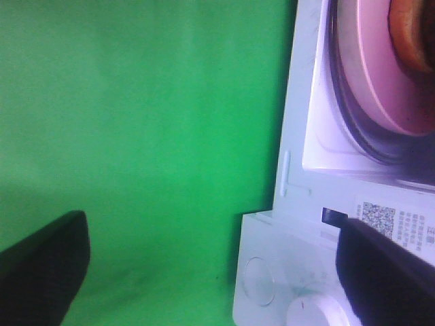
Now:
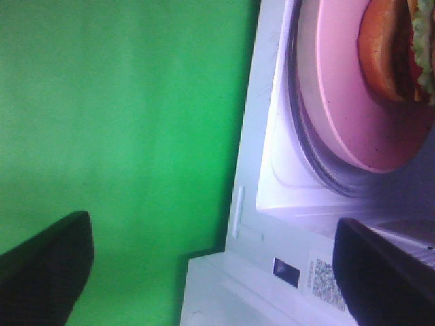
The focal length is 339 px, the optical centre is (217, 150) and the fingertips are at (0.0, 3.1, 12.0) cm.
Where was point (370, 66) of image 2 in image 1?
[401, 39]
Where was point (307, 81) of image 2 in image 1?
[348, 49]
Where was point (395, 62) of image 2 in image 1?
[424, 34]
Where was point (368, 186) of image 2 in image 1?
[399, 154]
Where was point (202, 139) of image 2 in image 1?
[250, 109]
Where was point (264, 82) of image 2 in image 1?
[307, 55]
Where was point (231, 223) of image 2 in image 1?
[278, 184]
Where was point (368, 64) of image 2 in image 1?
[399, 37]
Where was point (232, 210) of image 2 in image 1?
[279, 173]
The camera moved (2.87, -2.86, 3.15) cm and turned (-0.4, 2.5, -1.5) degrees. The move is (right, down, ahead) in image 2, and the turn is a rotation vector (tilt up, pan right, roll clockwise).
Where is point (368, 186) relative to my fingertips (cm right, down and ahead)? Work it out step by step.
Same point in image 1: (399, 154)
Lens distortion: small
Without the rotation = (399, 154) rotated by (0.4, -2.5, 1.5) degrees = (380, 156)
Parallax in y = 156 - 186 = -30 px
Pixels from centre = 156 - 150 = 6 px
Depth = (focal length * move down - pixels from centre * move ahead) / parallax = (339 * (-2.86) - 6 * 3.15) / (-30) = (-969.54 - 18.9) / (-30) = -988.44 / (-30) = 32.9 cm
Right of the camera ≈ 14.5 cm
Down from the camera ≈ 3.5 cm
Offset = (right, down, depth) - fingertips = (14.5, 3.5, 32.9) - (0.0, 3.1, 12.0) = (14.5, 0.4, 20.9) cm
Is that point where the fingertips would close? no
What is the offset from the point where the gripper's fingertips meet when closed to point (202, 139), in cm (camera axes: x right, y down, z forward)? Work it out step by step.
Same point in image 1: (250, 109)
Lens distortion: small
Without the rotation = (250, 109) rotated by (0.4, -2.5, 1.5) degrees = (236, 107)
Parallax in x = 236 - 202 = 34 px
Pixels from centre = 236 - 217 = 19 px
Depth = (focal length * move right - pixels from centre * move ahead) / parallax = (339 * 2.87 - 19 * 3.15) / 34 = (972.93 - 59.85) / 34 = 913.08 / 34 = 26.9 cm
Right of the camera = (x - centre x) * depth / focal length = (202 - 217) * 26.9 / 339 = -1.2 cm
Down from the camera = (y - centre y) * depth / focal length = (139 - 150) * 26.9 / 339 = -0.9 cm
Offset = (right, down, depth) - fingertips = (-1.2, -0.9, 26.9) - (0.0, 3.1, 12.0) = (-1.2, -4.0, 14.9) cm
Is that point where the fingertips would close? no
